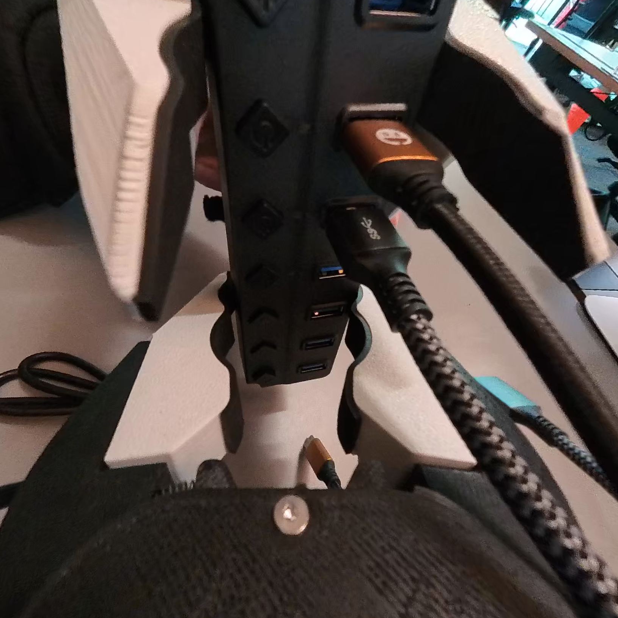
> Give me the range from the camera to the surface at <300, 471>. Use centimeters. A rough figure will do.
18 centimeters.
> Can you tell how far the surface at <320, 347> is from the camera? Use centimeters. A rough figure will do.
13 centimeters.
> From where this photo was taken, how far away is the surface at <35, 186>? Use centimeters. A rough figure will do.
19 centimeters.
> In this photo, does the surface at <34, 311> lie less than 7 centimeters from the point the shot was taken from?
No.
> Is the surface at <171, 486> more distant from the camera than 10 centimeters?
No.
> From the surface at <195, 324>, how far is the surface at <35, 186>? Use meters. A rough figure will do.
0.19 meters.
